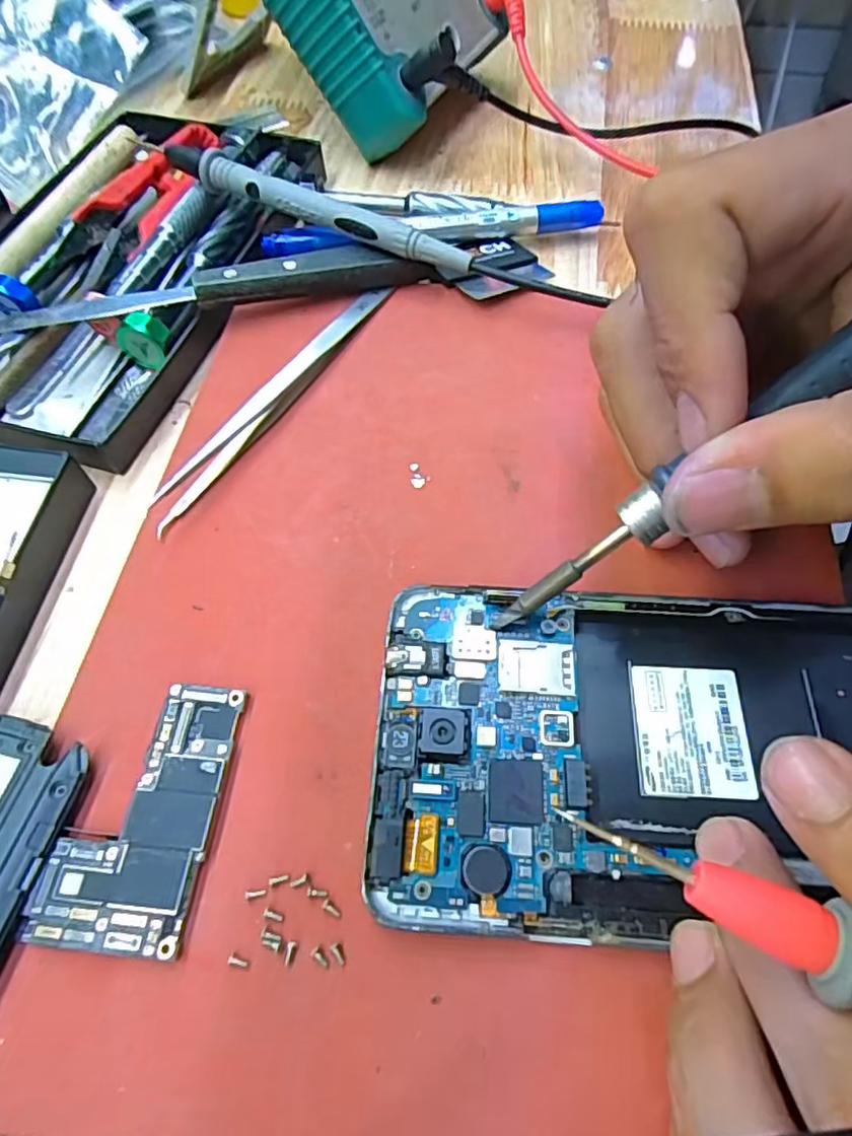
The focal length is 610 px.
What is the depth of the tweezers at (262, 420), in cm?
19.6
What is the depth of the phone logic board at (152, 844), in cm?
13.6
